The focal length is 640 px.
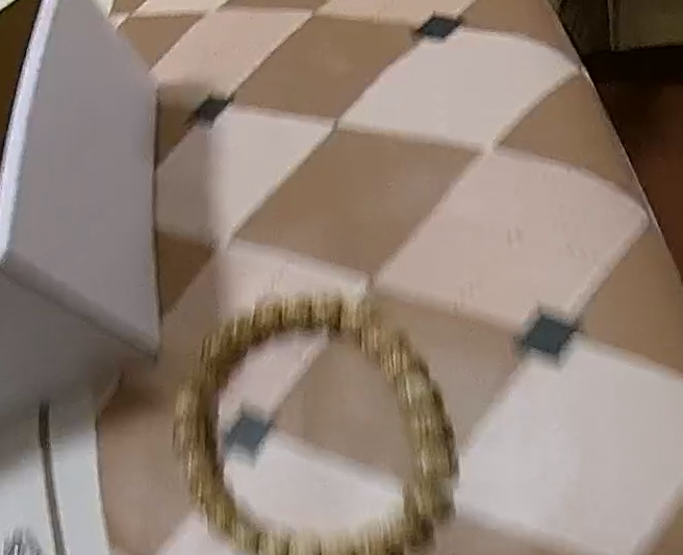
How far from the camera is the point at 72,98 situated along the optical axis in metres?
0.17

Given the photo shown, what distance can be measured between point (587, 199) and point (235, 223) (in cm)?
10.4

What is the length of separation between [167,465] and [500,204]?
11.7cm

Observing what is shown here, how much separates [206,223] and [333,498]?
9.6 centimetres

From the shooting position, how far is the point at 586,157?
172mm

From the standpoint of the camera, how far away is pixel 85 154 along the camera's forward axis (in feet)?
0.58

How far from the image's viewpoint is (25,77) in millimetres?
156

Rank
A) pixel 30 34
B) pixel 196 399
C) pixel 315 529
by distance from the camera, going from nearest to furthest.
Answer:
pixel 315 529 → pixel 196 399 → pixel 30 34

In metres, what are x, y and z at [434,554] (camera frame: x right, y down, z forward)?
(0.021, 0.065, 0.141)

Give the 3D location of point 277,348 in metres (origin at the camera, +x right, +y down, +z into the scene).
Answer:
(-0.018, 0.019, 0.176)

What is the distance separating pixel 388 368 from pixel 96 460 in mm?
96

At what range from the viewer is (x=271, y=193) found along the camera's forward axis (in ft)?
0.66

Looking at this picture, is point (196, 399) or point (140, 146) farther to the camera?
point (140, 146)

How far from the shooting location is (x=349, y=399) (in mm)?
164

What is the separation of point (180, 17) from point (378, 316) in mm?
176

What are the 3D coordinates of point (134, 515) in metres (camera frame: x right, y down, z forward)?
(-0.063, 0.064, 0.171)

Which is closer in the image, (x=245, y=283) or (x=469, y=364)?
(x=469, y=364)

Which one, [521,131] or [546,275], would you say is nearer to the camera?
[546,275]

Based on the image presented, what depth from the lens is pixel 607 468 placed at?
136 millimetres

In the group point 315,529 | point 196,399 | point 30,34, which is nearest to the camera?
point 315,529

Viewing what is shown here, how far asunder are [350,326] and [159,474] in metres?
0.07

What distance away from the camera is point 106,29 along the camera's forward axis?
20.5 cm

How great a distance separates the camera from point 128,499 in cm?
17.4
